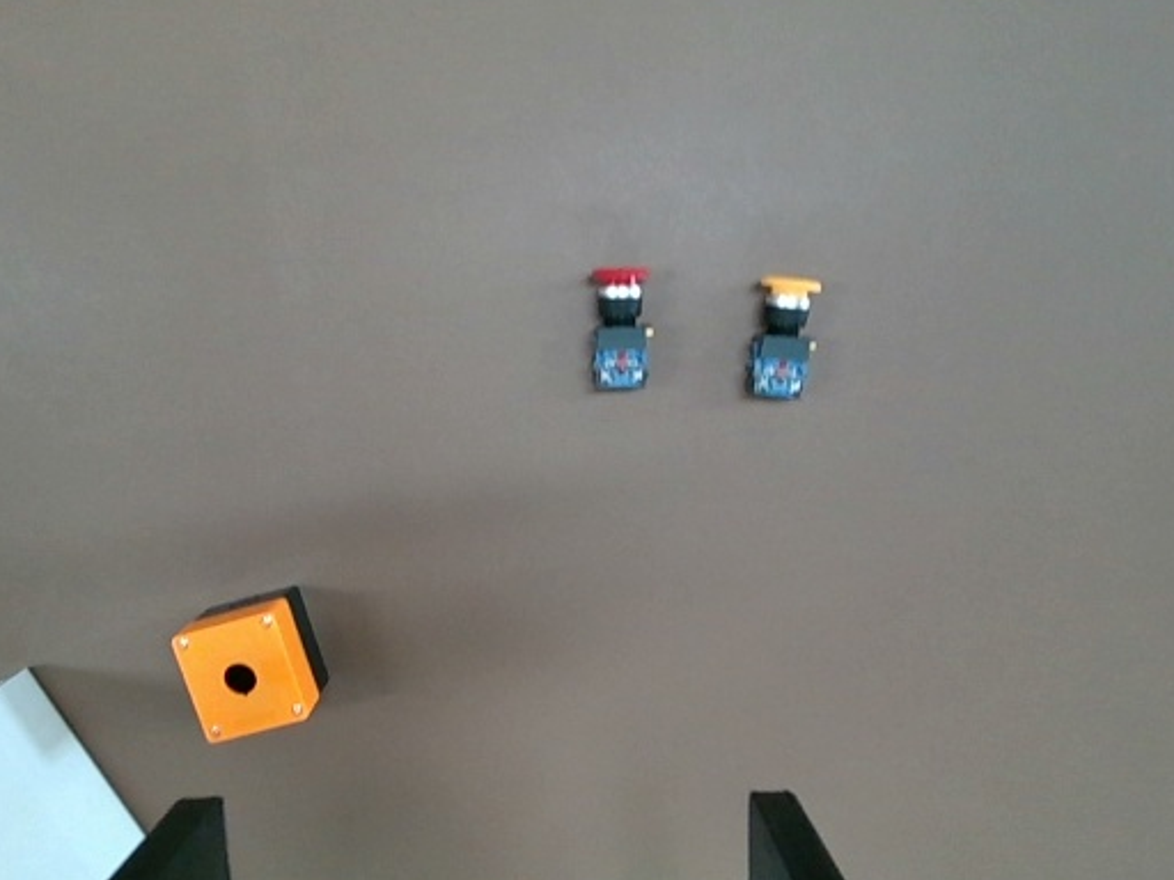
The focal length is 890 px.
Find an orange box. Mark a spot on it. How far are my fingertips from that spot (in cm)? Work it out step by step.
Where the fingertips would meet: at (487, 810), depth ~ 16.4 cm
Orange box: at (248, 656), depth ~ 57.9 cm
Ahead = object depth - fingertip depth = 57.9 - 16.4 = 41.5 cm
Right of the fingertips ~ -18.3 cm
Down from the fingertips ~ 5.1 cm
Total distance = sqrt(ahead**2 + right**2 + down**2) = sqrt(41.5**2 + (-18.3)**2 + 5.1**2) = 45.6 cm
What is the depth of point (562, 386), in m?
0.611
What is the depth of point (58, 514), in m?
0.625
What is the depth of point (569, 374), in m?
0.610
